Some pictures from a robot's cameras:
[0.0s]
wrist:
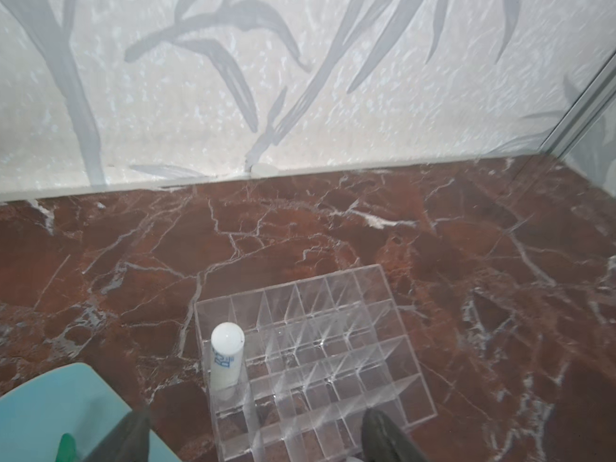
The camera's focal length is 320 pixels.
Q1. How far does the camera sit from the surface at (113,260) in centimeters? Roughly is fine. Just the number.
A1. 28

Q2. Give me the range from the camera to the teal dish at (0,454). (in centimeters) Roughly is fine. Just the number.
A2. 16

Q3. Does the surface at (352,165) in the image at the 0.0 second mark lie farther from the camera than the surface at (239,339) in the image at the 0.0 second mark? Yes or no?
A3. Yes

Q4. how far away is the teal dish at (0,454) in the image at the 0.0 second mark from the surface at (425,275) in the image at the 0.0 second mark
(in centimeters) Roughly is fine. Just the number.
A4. 39

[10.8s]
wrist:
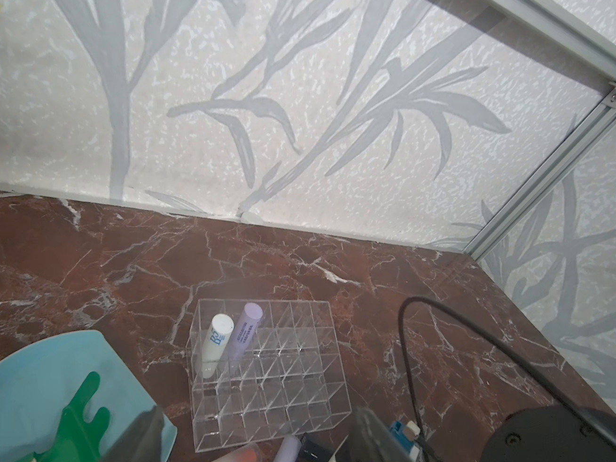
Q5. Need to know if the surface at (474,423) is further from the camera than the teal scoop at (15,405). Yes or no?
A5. Yes

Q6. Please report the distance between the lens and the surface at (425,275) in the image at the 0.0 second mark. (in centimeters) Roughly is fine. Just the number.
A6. 37

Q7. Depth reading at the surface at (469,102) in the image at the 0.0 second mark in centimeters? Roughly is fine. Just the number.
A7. 57

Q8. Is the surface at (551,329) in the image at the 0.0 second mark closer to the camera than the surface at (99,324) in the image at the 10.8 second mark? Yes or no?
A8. No

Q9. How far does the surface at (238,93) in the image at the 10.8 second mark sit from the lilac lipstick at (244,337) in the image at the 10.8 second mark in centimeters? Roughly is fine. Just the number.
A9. 32

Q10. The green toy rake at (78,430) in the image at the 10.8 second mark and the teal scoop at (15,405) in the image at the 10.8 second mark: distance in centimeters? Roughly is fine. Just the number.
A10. 6

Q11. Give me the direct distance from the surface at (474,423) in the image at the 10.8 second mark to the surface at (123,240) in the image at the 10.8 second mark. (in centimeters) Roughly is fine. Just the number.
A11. 49

